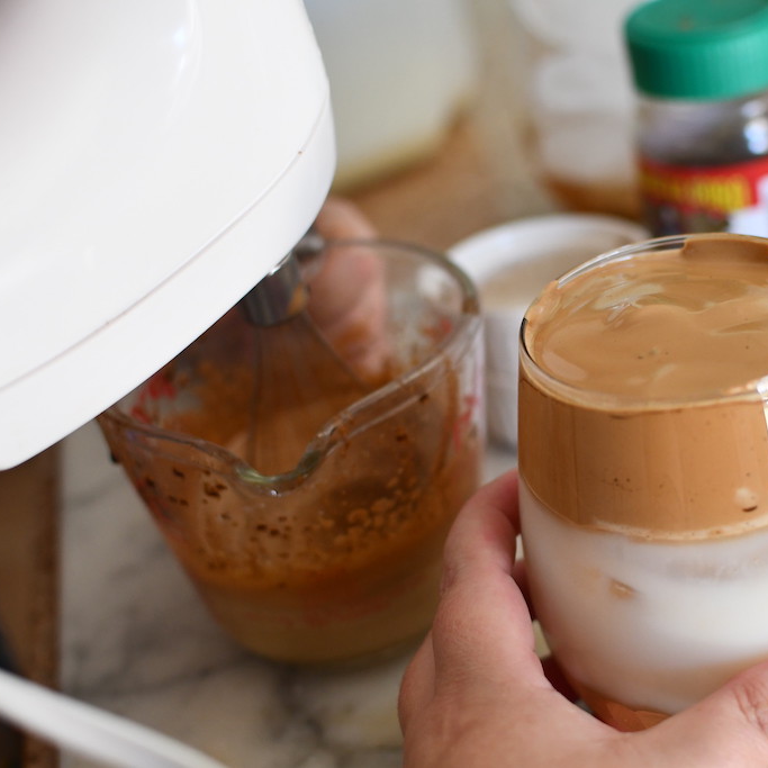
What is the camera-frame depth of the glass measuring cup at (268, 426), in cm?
42.5
